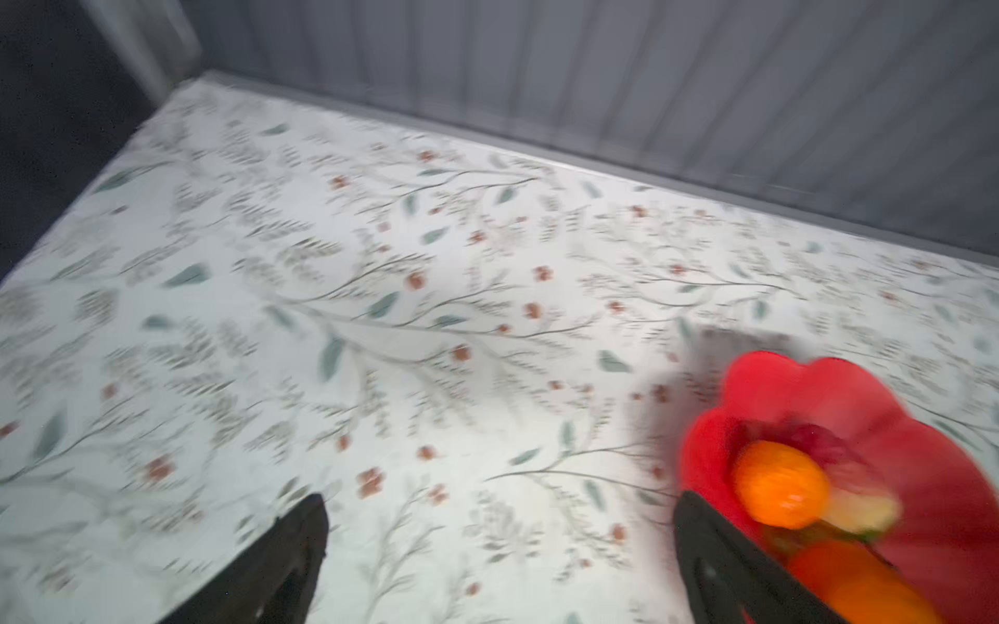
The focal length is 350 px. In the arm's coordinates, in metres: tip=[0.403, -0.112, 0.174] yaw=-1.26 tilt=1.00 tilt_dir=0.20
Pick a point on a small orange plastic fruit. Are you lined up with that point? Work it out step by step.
Small orange plastic fruit: pixel (778, 482)
Spot straight below the gripper: (457, 522)
Error right in the image ≈ 0.208 m
Error up in the image ≈ 0.019 m
Image right, in the arm's axes = (cos(yaw), sin(yaw)) = (cos(-1.26), sin(-1.26)) = (0.306, -0.952)
Image up, in the arm's axes = (-sin(yaw), cos(yaw)) = (0.952, 0.306)
Move = error right × image right + error up × image up = 0.208 × (0.306, -0.952) + 0.019 × (0.952, 0.306) = (0.082, -0.192) m
Goal = tip + move = (0.403, -0.112) + (0.082, -0.192) = (0.485, -0.304) m
Distance to move = √(0.082² + (-0.192)²) = 0.209 m
Lined up (within 0.02 m)? 0.209 ≥ 0.02, so no
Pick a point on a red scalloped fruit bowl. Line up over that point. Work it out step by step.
Red scalloped fruit bowl: pixel (765, 393)
Spot straight below the gripper: (457, 522)
Error right in the image ≈ 0.238 m
Error up in the image ≈ 0.081 m
Image right, in the arm's axes = (cos(yaw), sin(yaw)) = (cos(-1.26), sin(-1.26)) = (0.306, -0.952)
Image up, in the arm's axes = (-sin(yaw), cos(yaw)) = (0.952, 0.306)
Move = error right × image right + error up × image up = 0.238 × (0.306, -0.952) + 0.081 × (0.952, 0.306) = (0.150, -0.202) m
Goal = tip + move = (0.403, -0.112) + (0.150, -0.202) = (0.553, -0.314) m
Distance to move = √(0.150² + (-0.202)²) = 0.252 m
Already lined up (within 0.02 m)? 0.252 ≥ 0.02, so no
